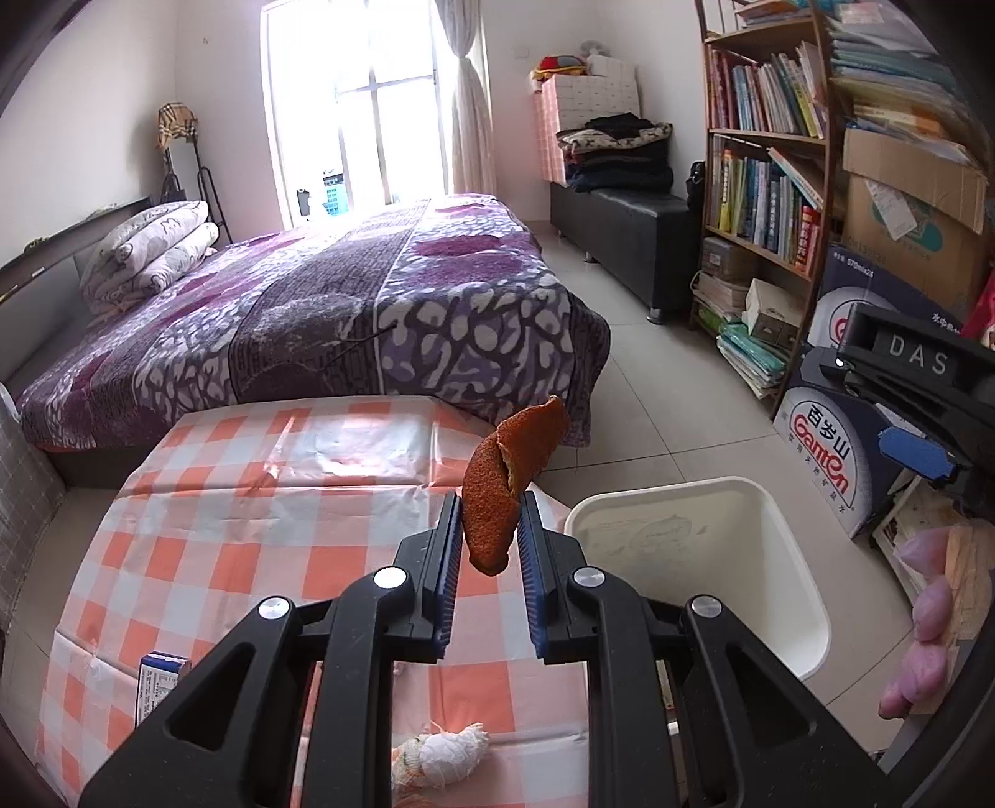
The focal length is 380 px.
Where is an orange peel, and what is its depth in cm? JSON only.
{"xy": [504, 479], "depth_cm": 11.4}
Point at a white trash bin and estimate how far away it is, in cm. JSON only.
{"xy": [734, 535], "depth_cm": 34.4}
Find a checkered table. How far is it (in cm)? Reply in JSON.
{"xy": [249, 529], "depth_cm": 31.7}
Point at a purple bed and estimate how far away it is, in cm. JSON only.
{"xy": [342, 299], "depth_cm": 55.2}
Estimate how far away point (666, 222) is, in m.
0.93
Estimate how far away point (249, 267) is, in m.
0.95
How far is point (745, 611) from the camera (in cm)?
31.0
